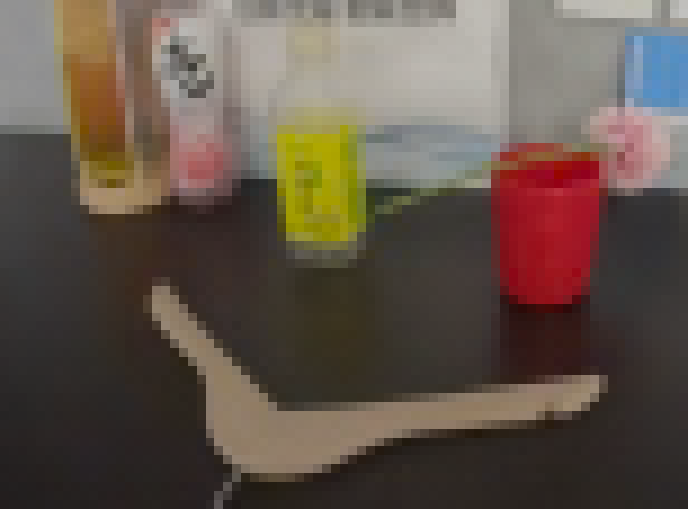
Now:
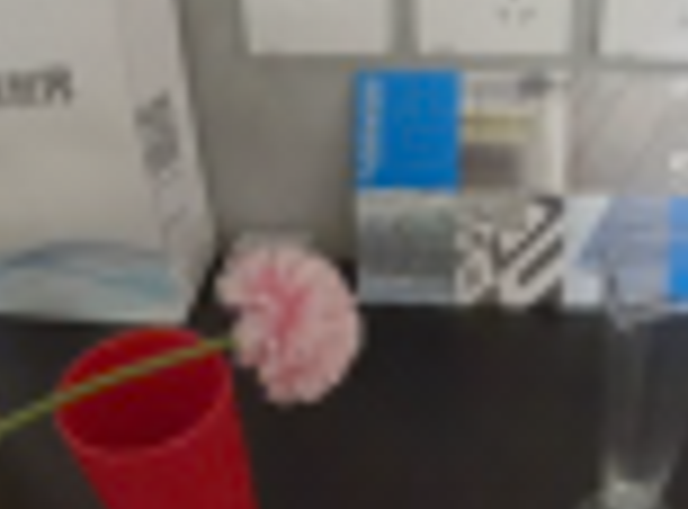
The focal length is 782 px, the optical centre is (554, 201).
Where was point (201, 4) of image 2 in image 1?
out of view
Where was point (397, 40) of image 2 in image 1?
[659, 12]
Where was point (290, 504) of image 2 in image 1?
[600, 274]
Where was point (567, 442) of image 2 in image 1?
out of view
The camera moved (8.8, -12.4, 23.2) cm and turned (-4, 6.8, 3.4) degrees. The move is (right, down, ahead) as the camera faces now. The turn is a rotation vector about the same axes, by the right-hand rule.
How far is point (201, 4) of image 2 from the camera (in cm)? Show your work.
Match in image 1: out of view, so can't triangulate
Depth by eye ≈ 41.4 cm
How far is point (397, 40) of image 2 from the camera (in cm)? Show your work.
Match in image 1: (659, 12)
Lens distortion: small
Corrected for the turn = (659, 12) rotated by (4, -6.8, -3.4) degrees = (554, -48)
Shift in x = 554 - 397 = 157 px
Pixels from centre = 554 - 554 = 0 px
Depth = (focal length × move right - pixels from centre × move ahead) / shift = (782 × 8.8 - 0 × 23.2) / 157 = (6881.6 - 0) / 157 = 6881.6 / 157 = 43.8 cm
